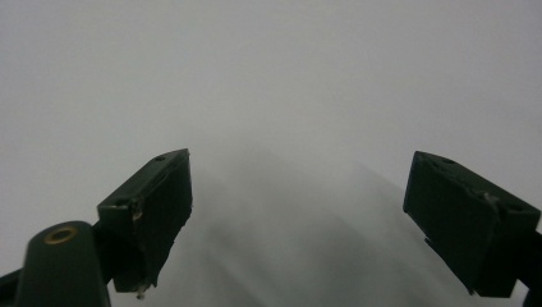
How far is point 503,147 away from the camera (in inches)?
6.39

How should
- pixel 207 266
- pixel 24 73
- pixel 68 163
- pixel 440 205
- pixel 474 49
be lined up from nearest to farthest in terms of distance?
pixel 440 205 → pixel 207 266 → pixel 68 163 → pixel 24 73 → pixel 474 49

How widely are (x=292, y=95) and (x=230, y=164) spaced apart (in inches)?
2.49

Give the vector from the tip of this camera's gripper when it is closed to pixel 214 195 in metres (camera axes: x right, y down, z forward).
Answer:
(-0.036, 0.014, 0.022)

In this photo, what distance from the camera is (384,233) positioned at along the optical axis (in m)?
0.13

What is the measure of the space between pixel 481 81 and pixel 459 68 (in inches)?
0.67

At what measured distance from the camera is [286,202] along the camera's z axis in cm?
13.4

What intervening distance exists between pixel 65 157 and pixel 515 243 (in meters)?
0.18

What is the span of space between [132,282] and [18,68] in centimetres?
18.7

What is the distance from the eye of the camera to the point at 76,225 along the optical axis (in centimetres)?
6.1

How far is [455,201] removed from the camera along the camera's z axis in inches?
2.96

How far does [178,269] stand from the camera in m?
0.12

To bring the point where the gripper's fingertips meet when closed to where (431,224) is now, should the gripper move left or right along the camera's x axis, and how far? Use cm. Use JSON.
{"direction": "right", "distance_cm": 4.0}

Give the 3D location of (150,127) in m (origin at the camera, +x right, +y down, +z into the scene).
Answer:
(-0.067, -0.014, 0.155)

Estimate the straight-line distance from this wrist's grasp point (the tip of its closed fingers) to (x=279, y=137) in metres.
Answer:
0.05

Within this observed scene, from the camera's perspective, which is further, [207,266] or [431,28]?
[431,28]

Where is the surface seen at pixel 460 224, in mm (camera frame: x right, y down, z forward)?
(51, 19, 73)

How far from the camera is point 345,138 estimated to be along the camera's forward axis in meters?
0.16

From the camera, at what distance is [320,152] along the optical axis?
0.15 m

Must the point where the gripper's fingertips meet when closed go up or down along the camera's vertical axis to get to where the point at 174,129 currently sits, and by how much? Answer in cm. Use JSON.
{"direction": "up", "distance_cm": 2.0}

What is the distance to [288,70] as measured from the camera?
0.19 meters

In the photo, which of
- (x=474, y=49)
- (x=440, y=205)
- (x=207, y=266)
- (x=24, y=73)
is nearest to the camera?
(x=440, y=205)

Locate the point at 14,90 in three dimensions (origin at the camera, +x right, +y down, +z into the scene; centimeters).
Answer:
(-15.2, -3.7, 16.4)

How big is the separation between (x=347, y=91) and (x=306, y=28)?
7.4 cm

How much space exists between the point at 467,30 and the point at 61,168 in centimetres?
31.1

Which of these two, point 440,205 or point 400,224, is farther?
point 400,224

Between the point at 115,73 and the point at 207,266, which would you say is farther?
the point at 115,73
